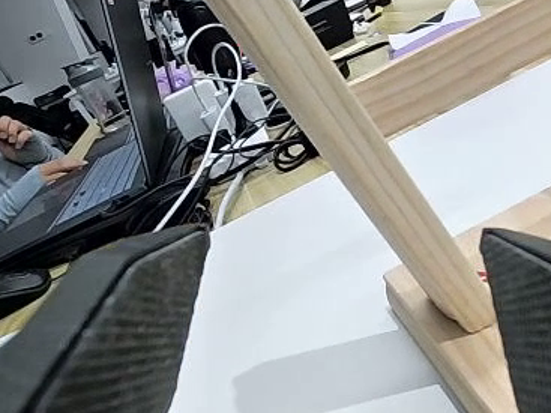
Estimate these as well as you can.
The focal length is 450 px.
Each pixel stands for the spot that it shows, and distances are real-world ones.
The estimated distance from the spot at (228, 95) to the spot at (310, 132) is 519 millimeters.
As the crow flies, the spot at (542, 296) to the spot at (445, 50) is 129 millimeters.
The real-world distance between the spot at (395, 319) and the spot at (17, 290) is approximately 456 millimeters.
